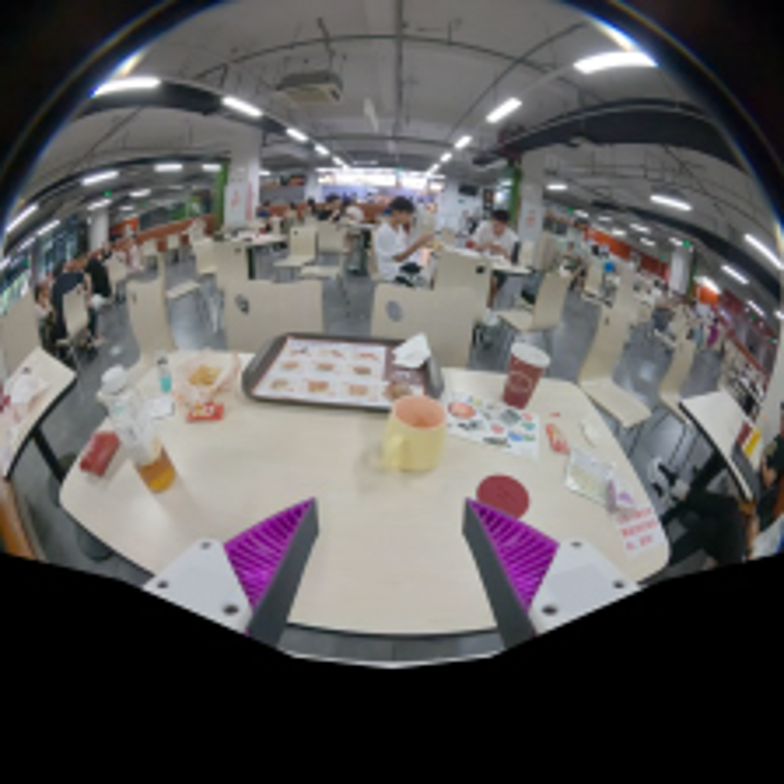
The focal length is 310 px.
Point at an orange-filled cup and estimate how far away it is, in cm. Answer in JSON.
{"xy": [418, 435], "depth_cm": 43.1}
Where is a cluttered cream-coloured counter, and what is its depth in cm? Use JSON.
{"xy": [351, 474], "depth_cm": 46.1}
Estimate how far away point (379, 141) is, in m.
5.687
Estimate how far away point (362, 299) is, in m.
3.574
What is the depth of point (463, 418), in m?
0.597
